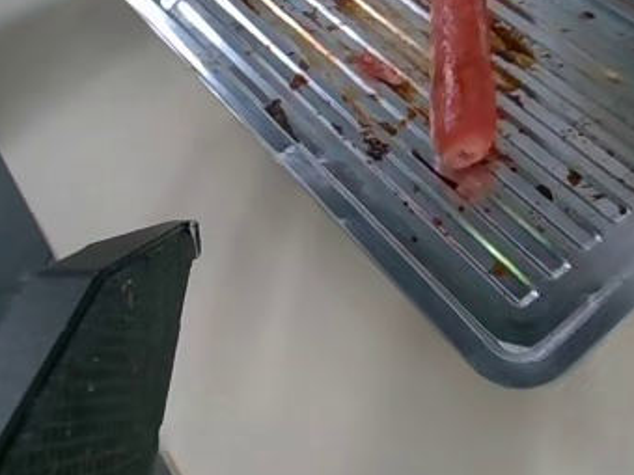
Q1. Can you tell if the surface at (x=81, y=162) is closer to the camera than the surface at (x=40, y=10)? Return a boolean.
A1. True

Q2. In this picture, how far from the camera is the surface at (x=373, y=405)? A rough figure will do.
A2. 215 millimetres

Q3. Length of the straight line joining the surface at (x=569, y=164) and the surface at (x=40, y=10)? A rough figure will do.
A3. 290 millimetres

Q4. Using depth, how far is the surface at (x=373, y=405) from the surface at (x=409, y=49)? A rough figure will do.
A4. 146 millimetres

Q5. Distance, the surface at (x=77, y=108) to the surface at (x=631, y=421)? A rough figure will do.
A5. 260 millimetres

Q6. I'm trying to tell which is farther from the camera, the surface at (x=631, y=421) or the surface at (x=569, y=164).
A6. The surface at (x=569, y=164)

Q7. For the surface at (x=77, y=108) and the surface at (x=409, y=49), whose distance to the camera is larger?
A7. The surface at (x=77, y=108)

